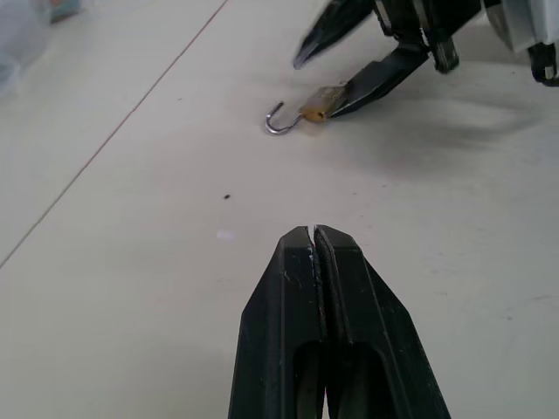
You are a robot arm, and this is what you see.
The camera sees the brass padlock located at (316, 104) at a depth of 21.5 cm.
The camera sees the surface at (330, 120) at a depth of 21.0 cm.
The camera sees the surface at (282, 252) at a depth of 7.7 cm.
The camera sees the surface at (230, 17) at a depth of 29.6 cm.
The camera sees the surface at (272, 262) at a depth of 7.5 cm.
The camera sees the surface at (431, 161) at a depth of 18.7 cm.
